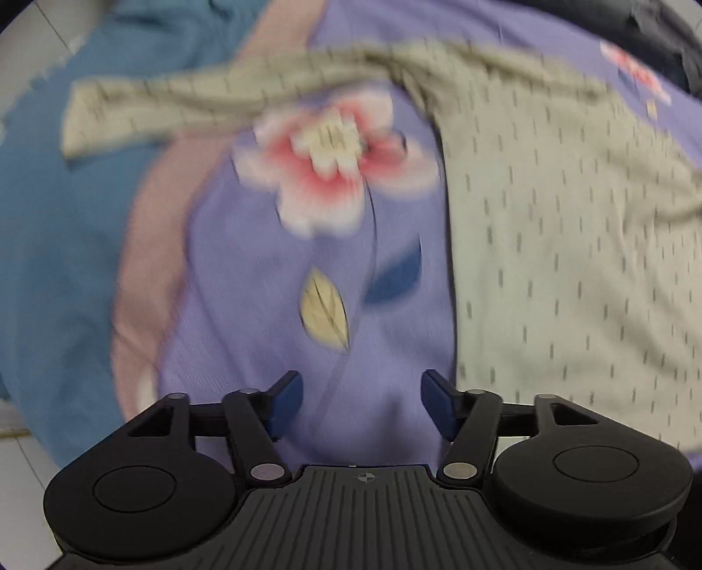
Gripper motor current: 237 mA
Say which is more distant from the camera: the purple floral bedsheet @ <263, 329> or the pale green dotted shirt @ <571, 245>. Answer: The pale green dotted shirt is further away.
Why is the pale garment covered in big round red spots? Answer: It isn't; the pale garment has small dark dashes on it.
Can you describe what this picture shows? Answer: A black two-fingered gripper is above a pale garment with small dark dashes, spread out on a purple floral cloth with pink and blue edges.
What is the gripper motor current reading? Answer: The gripper motor current is 237 mA.
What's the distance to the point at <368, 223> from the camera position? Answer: Around 22.7cm.
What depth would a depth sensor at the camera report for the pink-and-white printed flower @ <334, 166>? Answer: I'd say 23.8cm.
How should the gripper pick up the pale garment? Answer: Pinch a fold and lift slowly.
